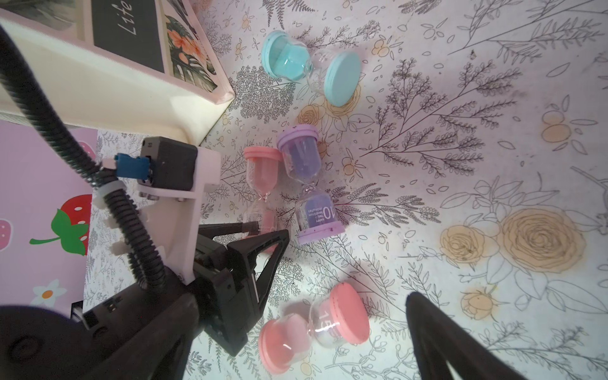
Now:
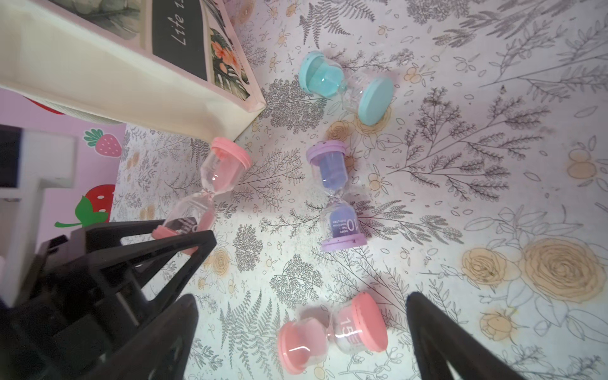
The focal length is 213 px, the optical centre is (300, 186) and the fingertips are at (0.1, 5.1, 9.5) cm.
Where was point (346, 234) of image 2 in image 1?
[322, 223]
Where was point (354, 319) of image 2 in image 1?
[332, 311]
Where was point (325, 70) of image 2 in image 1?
[288, 51]
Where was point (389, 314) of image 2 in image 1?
[371, 302]
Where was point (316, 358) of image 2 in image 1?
[301, 354]
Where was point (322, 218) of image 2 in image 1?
[298, 209]
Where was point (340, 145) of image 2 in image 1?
[311, 129]
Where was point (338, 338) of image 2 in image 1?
[318, 332]
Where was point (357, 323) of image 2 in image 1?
[334, 316]
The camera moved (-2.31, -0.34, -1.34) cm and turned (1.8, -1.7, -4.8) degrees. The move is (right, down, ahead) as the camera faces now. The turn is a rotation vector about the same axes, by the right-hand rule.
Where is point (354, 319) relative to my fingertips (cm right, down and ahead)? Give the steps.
Same point in image 1: (332, 311)
Lens distortion: small
With the camera's turn undone = (332, 311) rotated by (-1.8, 1.7, 4.8) degrees = (328, 323)
Disparity in x = 328 − 354 = -26 px
Pixels from centre = 328 − 300 = 28 px
Depth = (focal length × move right − pixels from centre × move ahead) / disparity = (213 × (-2.31) − 28 × (-1.34)) / (-26) = (-492.03 − (-37.52)) / (-26) = -454.51 / (-26) = 17.5 cm
Right of the camera ≈ 4.5 cm
Down from the camera ≈ 10.2 cm
From the fingertips = (right, down, depth) − fingertips = (4.5, 10.2, 17.5) − (0.1, 5.1, 9.5) = (4.4, 5.1, 8.0) cm
Would closing now pinch that exact spot? no
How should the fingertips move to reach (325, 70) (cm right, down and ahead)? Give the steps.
Same point in image 1: (288, 51)
Lens distortion: small
With the camera's turn undone = (288, 51) rotated by (-1.8, 1.7, 4.8) degrees = (305, 60)
Disparity in x = 305 − 325 = -20 px
Pixels from centre = 305 − 300 = 5 px
Depth = (focal length × move right − pixels from centre × move ahead) / disparity = (213 × (-2.31) − 5 × (-1.34)) / (-20) = (-492.03 − (-6.7)) / (-20) = -485.33 / (-20) = 24.3 cm
Right of the camera ≈ 2.9 cm
Down from the camera ≈ -12.3 cm
From the fingertips = (right, down, depth) − fingertips = (2.9, -12.3, 24.3) − (0.1, 5.1, 9.5) = (2.8, -17.4, 14.8) cm
Would closing now pinch that exact spot? no
